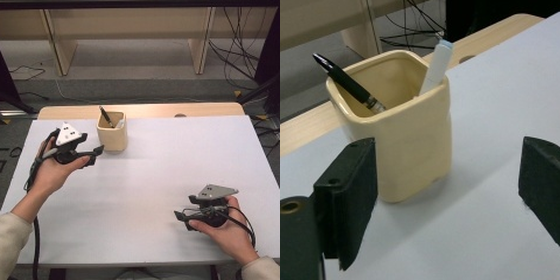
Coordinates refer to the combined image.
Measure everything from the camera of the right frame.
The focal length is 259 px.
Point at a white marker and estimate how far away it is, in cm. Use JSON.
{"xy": [438, 63], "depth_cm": 18.2}
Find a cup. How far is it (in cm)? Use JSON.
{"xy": [396, 132], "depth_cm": 18.5}
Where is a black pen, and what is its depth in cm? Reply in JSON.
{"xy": [345, 81], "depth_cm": 21.2}
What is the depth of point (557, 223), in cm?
8.2
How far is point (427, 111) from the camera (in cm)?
19.0
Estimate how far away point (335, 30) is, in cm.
146.8
